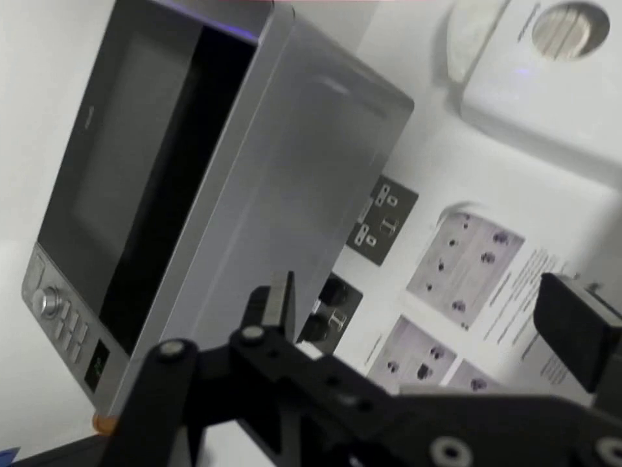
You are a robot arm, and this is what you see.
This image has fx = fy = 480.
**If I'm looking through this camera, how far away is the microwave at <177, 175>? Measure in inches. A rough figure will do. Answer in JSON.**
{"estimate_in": 18}

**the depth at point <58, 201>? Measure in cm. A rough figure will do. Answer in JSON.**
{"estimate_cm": 58}

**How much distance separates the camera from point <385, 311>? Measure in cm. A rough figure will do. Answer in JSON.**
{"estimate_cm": 81}

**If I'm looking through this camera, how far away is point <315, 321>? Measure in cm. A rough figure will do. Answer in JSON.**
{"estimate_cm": 87}

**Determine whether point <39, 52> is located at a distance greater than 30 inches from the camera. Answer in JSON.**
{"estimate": false}

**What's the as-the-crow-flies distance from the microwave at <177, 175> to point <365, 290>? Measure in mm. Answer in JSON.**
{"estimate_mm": 471}

